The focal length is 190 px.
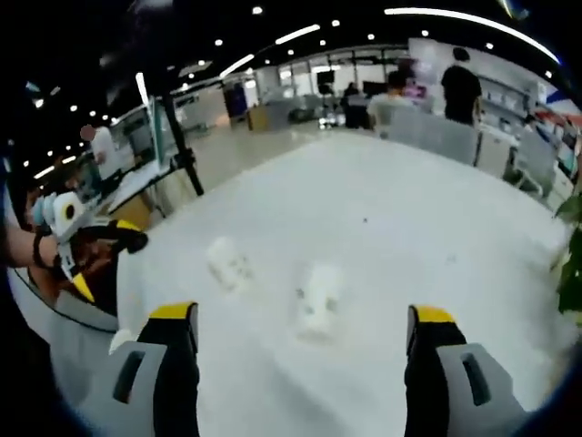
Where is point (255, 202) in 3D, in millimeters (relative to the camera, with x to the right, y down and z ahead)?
(-128, -52, 521)

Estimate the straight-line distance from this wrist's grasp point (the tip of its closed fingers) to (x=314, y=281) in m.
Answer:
0.108

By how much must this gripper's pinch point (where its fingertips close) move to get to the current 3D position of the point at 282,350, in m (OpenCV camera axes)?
(-0.037, 0.118, 0.090)

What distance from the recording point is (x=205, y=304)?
0.285m

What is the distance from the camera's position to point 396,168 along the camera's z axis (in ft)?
1.893

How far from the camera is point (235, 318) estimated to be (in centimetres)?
26.2

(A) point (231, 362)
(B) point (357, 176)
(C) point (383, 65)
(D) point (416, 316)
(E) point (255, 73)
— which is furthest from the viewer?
(E) point (255, 73)

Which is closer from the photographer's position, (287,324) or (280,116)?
(287,324)

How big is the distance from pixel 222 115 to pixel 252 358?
18.605 ft

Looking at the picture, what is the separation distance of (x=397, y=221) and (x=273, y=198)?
324mm

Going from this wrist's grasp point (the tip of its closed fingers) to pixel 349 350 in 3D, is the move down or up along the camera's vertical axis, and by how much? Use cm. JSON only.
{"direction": "down", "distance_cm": 11.3}

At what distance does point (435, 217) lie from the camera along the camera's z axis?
37.2 centimetres

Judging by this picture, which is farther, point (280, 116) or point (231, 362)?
point (280, 116)

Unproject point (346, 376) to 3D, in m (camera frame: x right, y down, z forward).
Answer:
(0.055, 0.192, 0.176)

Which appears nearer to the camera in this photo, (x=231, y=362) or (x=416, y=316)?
(x=416, y=316)

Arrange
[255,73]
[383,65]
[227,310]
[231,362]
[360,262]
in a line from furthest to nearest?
[255,73] > [383,65] > [360,262] > [227,310] > [231,362]

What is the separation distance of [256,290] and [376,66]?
546.6 centimetres

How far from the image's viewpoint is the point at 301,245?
37.0cm

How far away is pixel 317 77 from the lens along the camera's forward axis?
355.5 cm

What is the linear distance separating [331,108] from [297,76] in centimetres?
124.4

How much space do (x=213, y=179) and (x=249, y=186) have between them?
8.286 feet

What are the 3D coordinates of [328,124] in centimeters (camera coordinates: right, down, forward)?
(68.3, -241.0, 433.4)

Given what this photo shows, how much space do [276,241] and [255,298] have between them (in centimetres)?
13.1

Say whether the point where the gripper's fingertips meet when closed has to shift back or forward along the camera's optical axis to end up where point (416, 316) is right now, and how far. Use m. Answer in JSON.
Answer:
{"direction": "back", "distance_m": 0.047}

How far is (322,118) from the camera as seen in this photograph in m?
4.427

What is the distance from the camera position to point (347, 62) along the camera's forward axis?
351.8 cm

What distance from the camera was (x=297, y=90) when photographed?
4029 mm
